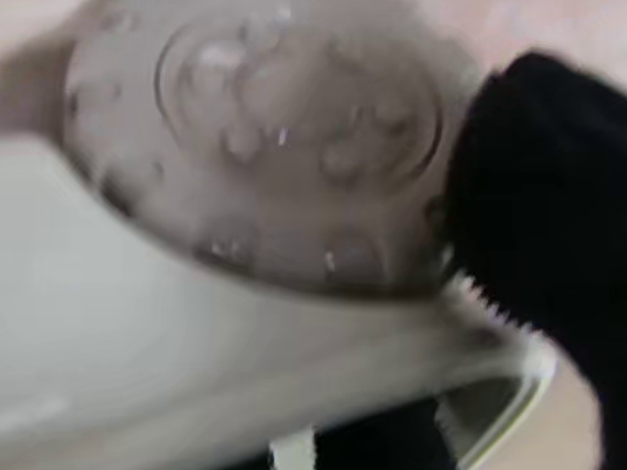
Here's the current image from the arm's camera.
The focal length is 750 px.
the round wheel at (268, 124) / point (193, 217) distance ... 0.018 metres
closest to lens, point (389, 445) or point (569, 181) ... Point (569, 181)
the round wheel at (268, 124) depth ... 0.106 metres
